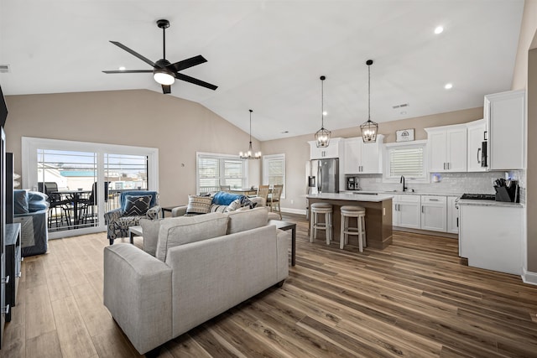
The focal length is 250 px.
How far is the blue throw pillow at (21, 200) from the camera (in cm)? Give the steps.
Opposite edges: (20, 189), (21, 214)
Physical size ≈ 39.9 cm
Apparent size = √((21 - 20)² + (214 - 189)²) = 25 px
Depth = focal length × physical size / apparent size = 250 × 39.9 / 25 = 399.0 cm
